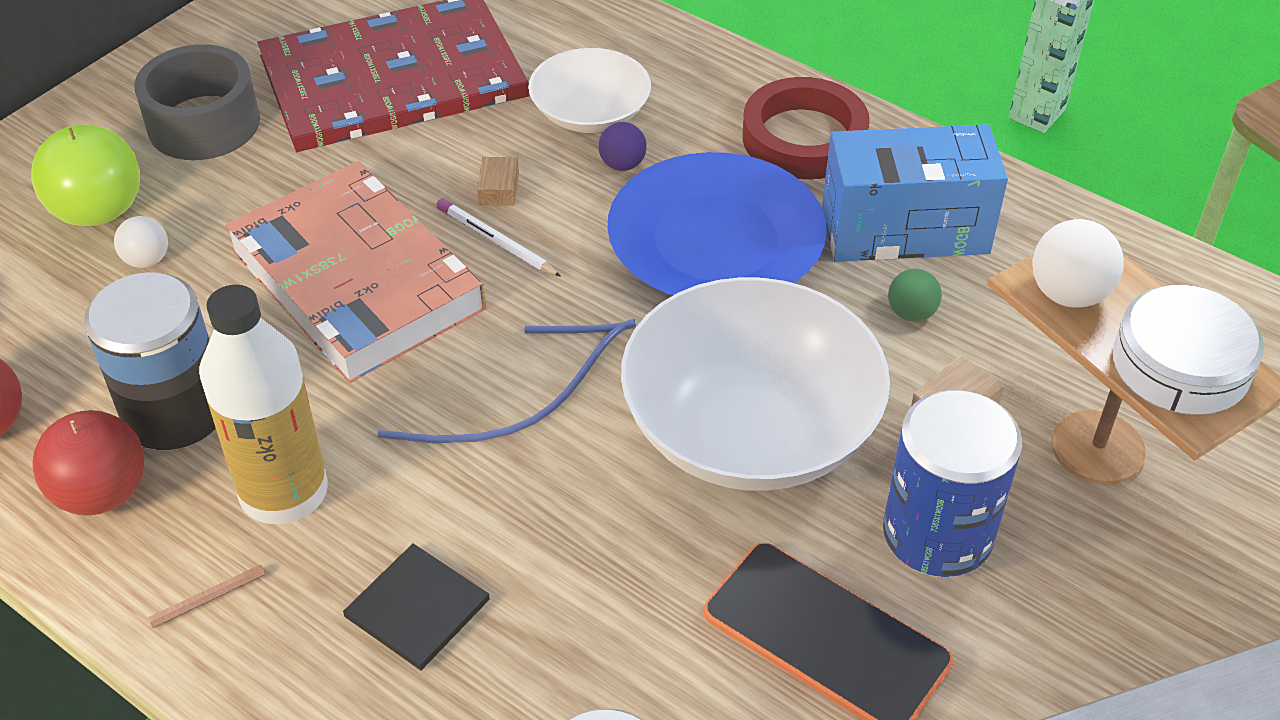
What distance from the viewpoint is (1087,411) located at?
3.659 feet

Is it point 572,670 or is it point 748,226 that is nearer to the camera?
point 572,670

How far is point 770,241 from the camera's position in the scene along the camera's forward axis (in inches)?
48.69

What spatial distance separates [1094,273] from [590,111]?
1.679 ft

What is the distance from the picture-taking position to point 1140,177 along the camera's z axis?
8.650 ft

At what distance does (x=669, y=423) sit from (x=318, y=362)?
0.27 metres

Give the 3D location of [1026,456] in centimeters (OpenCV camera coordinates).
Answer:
(27.1, 6.8, 109.8)

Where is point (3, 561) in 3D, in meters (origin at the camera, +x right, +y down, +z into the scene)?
(-0.421, 0.133, 1.037)

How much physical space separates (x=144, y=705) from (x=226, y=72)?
587 mm

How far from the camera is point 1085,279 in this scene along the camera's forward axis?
0.99 m

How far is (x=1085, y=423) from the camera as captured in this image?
1.11 m

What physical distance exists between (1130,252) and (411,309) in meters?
0.56

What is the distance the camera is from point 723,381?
3.731ft

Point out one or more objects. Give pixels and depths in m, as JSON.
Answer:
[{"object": "can", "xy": [153, 357], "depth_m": 1.026}, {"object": "pencil", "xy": [495, 237], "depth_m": 1.233}]

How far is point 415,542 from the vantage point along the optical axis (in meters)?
1.05

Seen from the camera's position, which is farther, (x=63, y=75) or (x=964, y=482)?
(x=63, y=75)

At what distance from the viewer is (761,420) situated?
1114 millimetres
